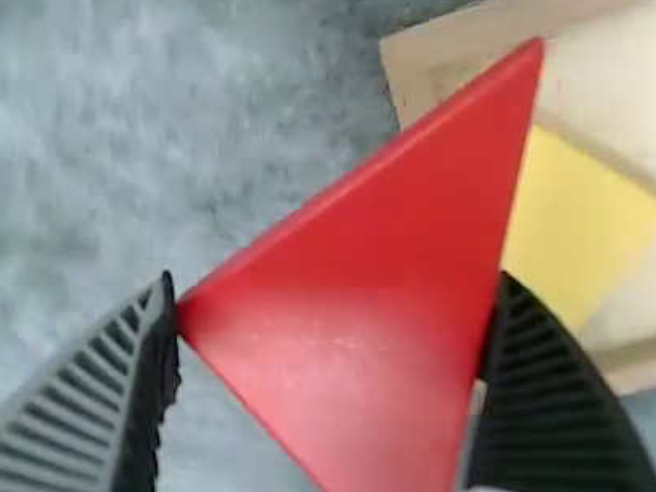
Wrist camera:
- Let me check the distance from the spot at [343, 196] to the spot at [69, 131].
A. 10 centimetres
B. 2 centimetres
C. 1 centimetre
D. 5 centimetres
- A
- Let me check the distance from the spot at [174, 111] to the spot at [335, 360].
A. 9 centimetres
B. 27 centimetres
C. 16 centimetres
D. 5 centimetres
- A
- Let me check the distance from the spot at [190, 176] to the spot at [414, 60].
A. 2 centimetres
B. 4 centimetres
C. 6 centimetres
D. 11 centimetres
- C
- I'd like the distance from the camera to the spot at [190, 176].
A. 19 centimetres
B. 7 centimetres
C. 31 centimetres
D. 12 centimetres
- A
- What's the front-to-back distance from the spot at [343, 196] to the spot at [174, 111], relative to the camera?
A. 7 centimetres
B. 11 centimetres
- A
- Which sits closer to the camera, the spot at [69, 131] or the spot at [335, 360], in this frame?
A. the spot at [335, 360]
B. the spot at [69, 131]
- A
